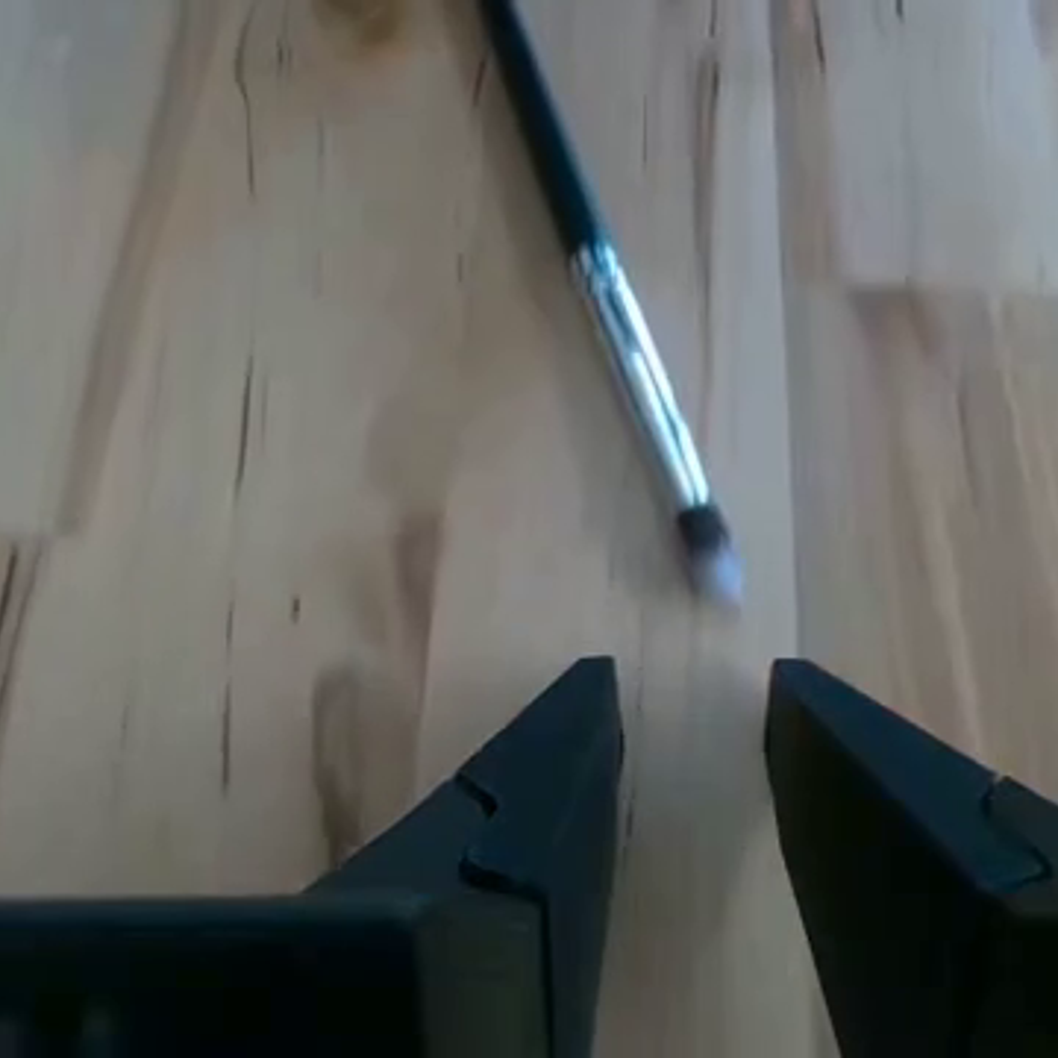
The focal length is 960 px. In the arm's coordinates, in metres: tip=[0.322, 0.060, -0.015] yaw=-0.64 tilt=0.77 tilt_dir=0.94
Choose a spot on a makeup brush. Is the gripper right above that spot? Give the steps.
Makeup brush: pixel (712, 562)
Spot straight below the gripper: (709, 692)
Error right in the image: about 0.000 m
Error up in the image: about 0.015 m
Image right, in the arm's axes = (cos(yaw), sin(yaw)) = (cos(-0.64), sin(-0.64)) = (0.802, -0.597)
Image up, in the arm's axes = (-sin(yaw), cos(yaw)) = (0.597, 0.802)
Move = error right * image right + error up * image up = 0.000 * (0.802, -0.597) + 0.015 * (0.597, 0.802) = (0.009, 0.012) m
Target = tip + move = (0.322, 0.060) + (0.009, 0.012) = (0.331, 0.072) m
Distance to move = sqrt(0.009^2 + 0.012^2) = 0.015 m
Lined up (within 0.02 m)? 0.015 < 0.02, so yes
